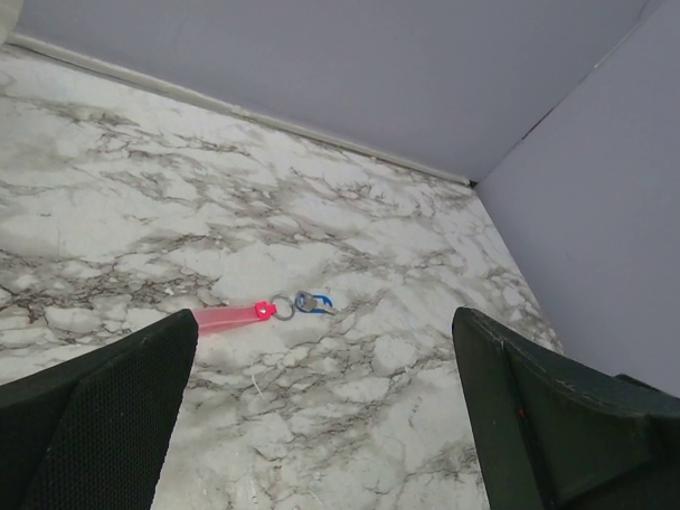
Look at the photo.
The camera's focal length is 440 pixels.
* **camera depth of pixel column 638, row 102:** 0.729 m.
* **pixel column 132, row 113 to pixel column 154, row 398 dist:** 0.511 m.
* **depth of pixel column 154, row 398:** 0.113 m.
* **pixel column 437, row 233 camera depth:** 0.744 m.
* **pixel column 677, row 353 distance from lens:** 0.639 m.
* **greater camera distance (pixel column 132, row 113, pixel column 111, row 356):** Pixel column 132, row 113.
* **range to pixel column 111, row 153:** 0.479 m.
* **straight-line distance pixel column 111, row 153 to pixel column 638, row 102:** 0.805 m.
